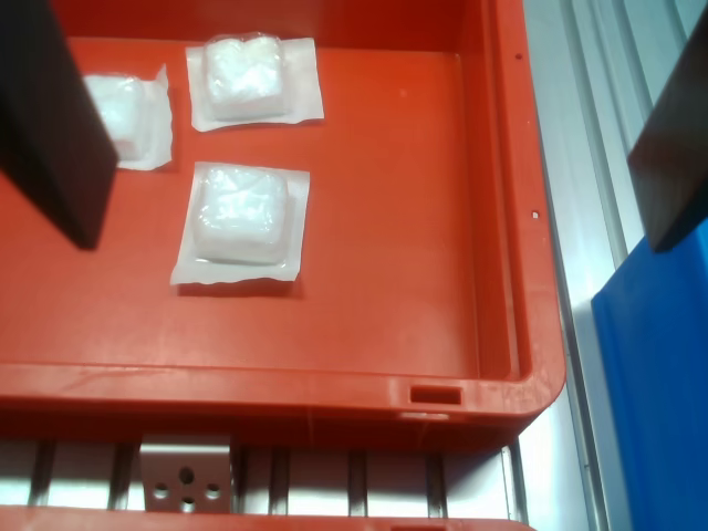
Question: which is deeper the spot at (545, 100) or the spot at (615, 491)
Answer: Between the spot at (545, 100) and the spot at (615, 491), the more distant from the lens is the spot at (545, 100).

Question: Taking depth into account, what's the distance between the spot at (544, 143) and the spot at (375, 166)? Roughly is fine.
Answer: The estimated distance from the spot at (375, 166) to the spot at (544, 143) is 114 mm.

Question: Quick one: the red box floor at (397, 277) nearer the lens than the spot at (418, 21)?
Answer: yep

